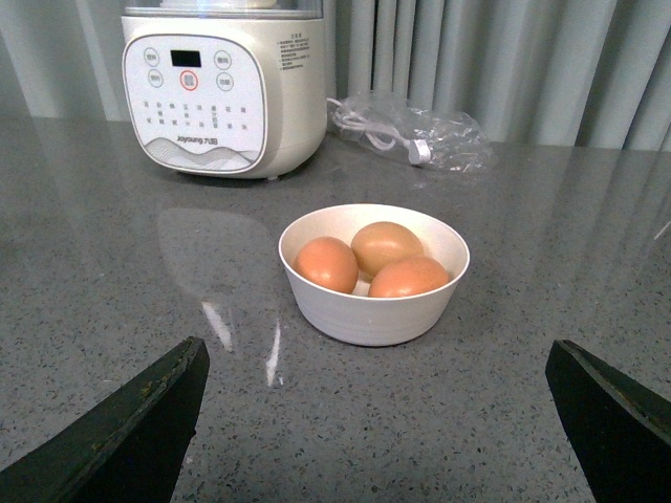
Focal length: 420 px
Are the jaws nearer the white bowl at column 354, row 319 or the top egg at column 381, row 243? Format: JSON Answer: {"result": "white bowl"}
